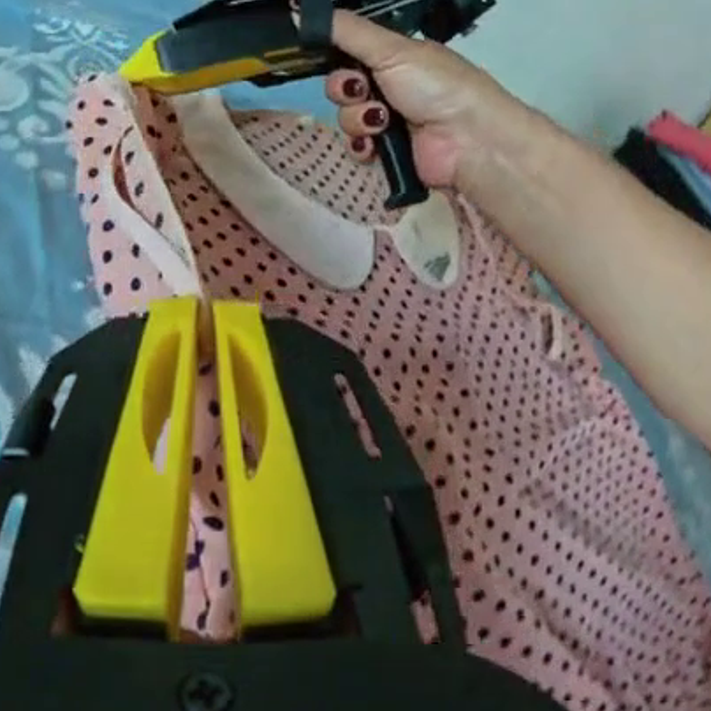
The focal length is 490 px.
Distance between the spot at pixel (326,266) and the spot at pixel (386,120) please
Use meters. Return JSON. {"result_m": 0.143}
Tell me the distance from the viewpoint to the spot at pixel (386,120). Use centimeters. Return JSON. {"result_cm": 22.2}
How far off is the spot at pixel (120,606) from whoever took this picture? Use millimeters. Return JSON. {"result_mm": 57}
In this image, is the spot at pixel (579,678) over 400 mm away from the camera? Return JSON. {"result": false}
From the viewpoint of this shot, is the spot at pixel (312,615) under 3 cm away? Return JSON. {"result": false}
